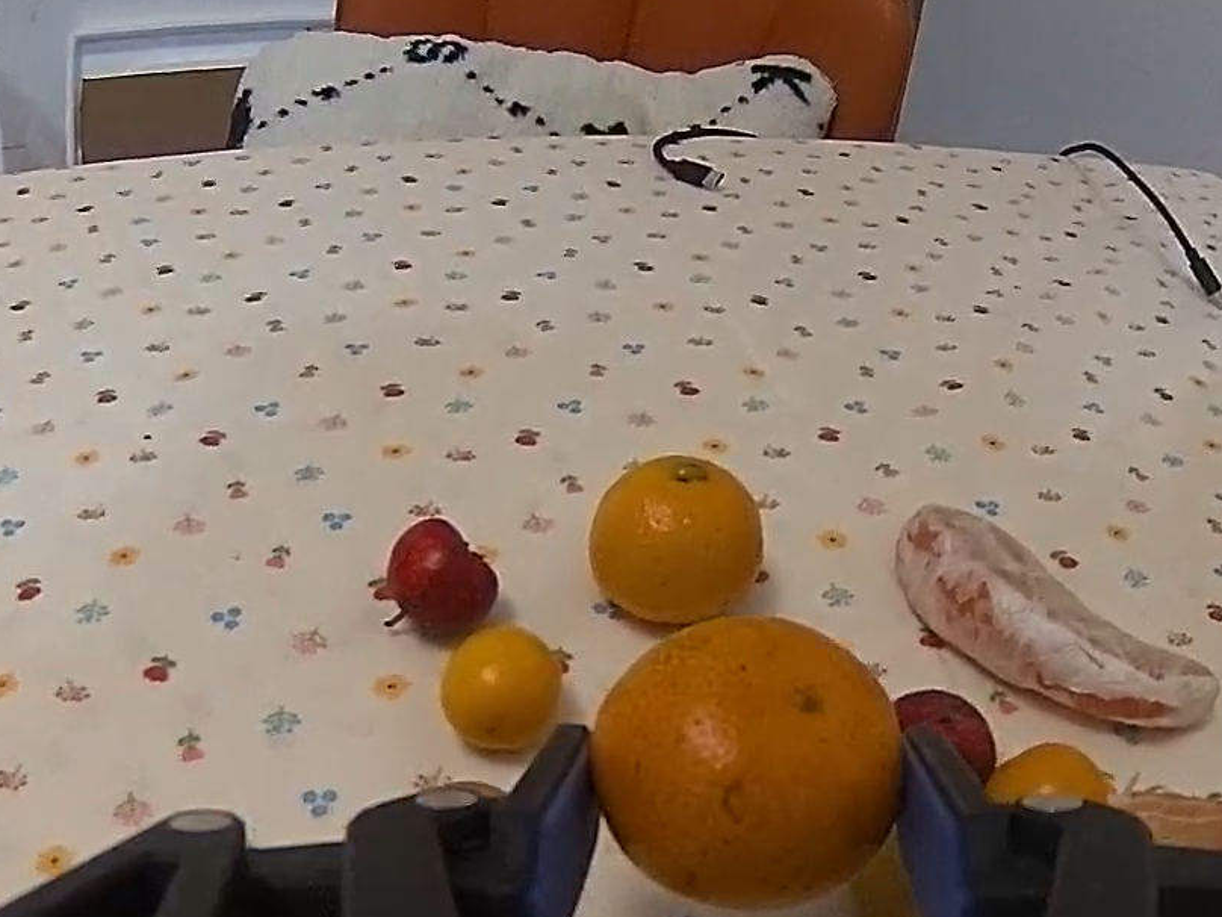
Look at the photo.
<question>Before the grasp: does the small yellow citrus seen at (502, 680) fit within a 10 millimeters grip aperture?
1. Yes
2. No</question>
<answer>2</answer>
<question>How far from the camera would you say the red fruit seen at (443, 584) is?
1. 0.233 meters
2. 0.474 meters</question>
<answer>1</answer>
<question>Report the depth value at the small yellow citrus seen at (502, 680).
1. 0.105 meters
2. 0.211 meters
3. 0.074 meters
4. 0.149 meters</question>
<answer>2</answer>
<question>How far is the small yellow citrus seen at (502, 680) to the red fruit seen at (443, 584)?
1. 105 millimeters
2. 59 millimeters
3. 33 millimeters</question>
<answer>3</answer>
